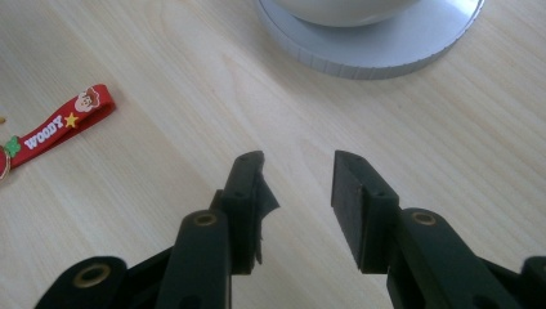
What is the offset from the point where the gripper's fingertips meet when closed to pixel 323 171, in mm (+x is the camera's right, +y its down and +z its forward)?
(24, 5, 67)

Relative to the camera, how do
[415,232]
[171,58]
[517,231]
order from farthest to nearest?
[171,58], [517,231], [415,232]

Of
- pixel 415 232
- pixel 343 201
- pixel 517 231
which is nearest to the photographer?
pixel 415 232

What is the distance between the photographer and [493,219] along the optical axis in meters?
0.168

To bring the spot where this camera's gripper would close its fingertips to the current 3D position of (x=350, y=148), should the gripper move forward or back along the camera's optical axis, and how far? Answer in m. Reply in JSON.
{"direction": "forward", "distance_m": 0.069}

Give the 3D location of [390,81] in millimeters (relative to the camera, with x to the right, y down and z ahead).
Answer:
(81, -50, 190)

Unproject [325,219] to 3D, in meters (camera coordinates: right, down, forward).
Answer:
(0.032, 0.040, 0.172)

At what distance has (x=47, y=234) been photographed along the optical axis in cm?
17.9

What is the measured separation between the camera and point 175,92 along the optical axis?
19.7 centimetres

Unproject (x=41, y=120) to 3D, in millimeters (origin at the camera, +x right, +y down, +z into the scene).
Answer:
(-164, -24, 198)

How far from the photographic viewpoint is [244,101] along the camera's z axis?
193 mm

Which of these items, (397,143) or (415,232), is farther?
(397,143)

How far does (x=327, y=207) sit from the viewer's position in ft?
0.571

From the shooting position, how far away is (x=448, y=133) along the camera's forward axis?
180 mm

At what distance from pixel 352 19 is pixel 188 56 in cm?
11.6

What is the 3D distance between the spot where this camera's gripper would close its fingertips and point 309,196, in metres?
0.068

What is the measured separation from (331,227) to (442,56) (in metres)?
0.139

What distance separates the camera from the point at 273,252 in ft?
0.556

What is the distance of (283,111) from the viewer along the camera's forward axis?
19.0 cm

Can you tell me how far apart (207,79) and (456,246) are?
17.8 cm

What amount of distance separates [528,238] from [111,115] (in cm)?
27.7

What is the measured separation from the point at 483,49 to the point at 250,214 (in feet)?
0.692

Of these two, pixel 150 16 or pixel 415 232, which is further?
pixel 150 16

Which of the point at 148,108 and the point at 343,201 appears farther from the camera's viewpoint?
the point at 148,108

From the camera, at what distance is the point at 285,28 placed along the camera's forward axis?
0.617 feet

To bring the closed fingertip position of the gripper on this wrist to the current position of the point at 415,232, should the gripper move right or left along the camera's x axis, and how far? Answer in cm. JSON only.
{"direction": "right", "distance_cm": 2.4}

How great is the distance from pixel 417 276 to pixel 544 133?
0.190 meters
